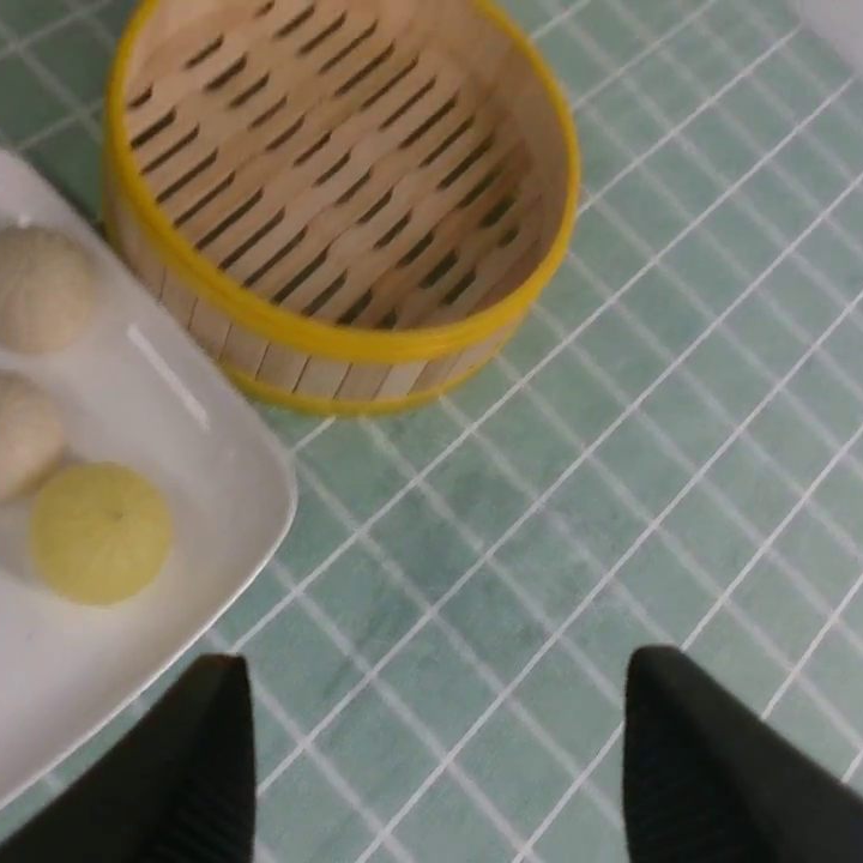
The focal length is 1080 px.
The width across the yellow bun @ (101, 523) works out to 54mm.
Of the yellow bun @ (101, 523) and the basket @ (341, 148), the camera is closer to the yellow bun.
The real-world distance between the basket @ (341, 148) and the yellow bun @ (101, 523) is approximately 239mm.
